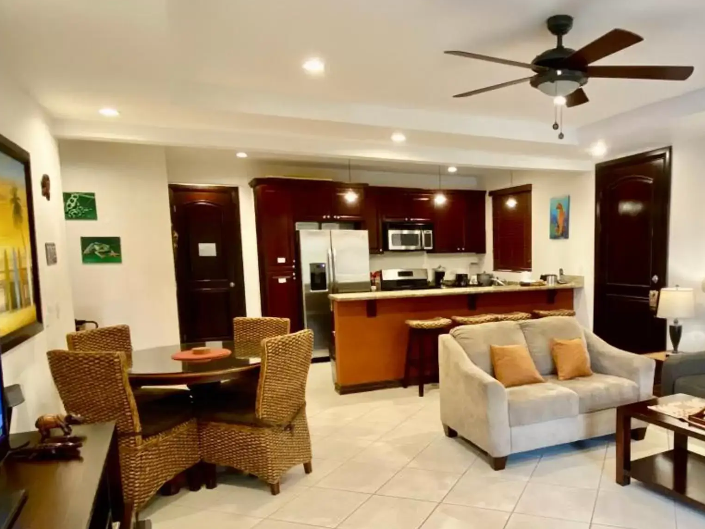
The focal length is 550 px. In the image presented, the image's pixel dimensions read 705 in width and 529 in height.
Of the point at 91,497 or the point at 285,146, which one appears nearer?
the point at 91,497

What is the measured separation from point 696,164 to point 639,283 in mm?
1292

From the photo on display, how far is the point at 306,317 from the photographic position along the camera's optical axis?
699 centimetres

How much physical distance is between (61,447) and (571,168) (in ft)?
18.1

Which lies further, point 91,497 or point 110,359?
point 110,359

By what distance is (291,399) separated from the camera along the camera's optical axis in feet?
10.8

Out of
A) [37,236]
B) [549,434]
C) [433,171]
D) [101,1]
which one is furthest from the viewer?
[433,171]

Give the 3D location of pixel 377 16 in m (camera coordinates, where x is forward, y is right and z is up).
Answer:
(3.01, 0.18, 1.27)

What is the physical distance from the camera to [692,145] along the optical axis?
4.58 m

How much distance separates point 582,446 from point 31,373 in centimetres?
341

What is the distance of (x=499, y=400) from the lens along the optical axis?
318cm

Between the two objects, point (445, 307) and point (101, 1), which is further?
point (445, 307)

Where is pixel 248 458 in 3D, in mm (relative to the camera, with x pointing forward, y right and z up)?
(3274, -557, -1135)

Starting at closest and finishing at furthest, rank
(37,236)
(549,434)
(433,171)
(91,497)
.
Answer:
(91,497)
(549,434)
(37,236)
(433,171)

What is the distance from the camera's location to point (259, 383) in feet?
10.4

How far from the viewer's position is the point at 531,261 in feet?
23.5

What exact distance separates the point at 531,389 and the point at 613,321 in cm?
269

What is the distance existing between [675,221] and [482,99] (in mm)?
2252

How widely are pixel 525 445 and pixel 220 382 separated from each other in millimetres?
2121

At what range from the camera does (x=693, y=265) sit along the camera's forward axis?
4.54 metres

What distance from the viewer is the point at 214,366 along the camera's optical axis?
11.1 ft

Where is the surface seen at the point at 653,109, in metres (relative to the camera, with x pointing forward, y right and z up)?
(4.25, 2.52, 1.29)

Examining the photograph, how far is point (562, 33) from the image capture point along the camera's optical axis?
289cm
